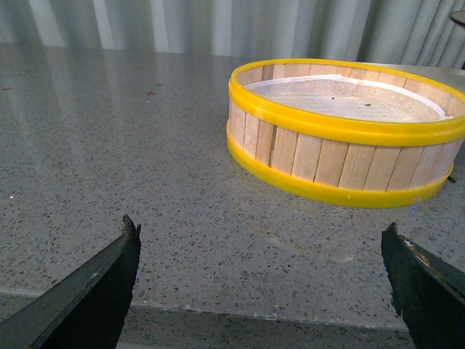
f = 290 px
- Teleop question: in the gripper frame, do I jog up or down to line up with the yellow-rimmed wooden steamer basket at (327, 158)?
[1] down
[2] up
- 1
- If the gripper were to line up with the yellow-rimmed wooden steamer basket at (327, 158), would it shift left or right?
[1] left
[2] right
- 2
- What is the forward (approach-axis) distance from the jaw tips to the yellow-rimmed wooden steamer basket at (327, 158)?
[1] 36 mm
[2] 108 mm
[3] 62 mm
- 2
